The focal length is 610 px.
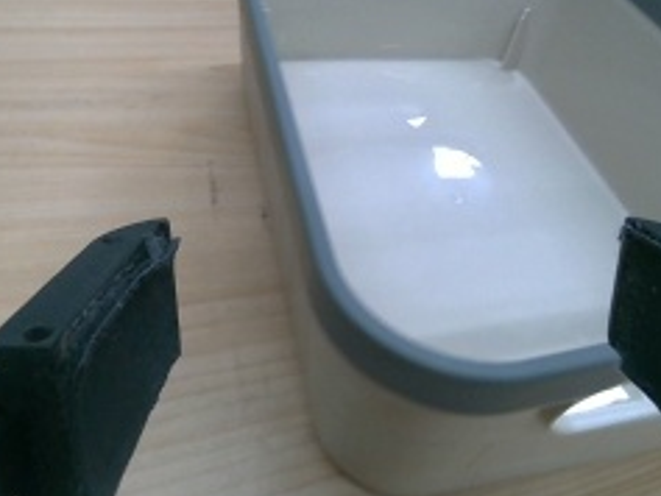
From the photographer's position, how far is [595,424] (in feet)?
0.549

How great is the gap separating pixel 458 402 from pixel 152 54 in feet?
0.926

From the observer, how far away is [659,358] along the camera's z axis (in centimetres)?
8.7

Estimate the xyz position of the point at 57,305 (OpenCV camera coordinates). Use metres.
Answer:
(-0.032, 0.007, 0.071)

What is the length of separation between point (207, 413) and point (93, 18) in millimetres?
264

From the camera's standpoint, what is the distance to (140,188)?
26.5cm

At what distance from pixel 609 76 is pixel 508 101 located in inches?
2.41

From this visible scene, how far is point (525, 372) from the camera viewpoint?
123 mm

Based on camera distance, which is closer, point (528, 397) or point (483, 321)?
point (528, 397)

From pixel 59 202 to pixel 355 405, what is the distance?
164 mm

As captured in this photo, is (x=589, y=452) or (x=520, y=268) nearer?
(x=589, y=452)

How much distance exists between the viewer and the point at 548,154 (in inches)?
12.56

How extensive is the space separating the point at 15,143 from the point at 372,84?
186 mm

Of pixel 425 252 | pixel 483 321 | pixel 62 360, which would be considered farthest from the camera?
pixel 425 252

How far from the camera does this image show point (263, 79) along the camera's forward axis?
0.189m

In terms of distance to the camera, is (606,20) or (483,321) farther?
(606,20)

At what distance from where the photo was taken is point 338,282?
0.132 metres

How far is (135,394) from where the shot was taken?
0.081 m

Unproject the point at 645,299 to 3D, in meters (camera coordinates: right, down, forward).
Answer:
(0.046, 0.008, 0.089)

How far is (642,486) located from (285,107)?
17.2 centimetres

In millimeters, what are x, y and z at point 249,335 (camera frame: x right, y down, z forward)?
(-30, 32, 224)

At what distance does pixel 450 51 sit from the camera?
1.196 feet

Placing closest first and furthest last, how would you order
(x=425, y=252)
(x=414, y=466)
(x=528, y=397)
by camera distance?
1. (x=528, y=397)
2. (x=414, y=466)
3. (x=425, y=252)
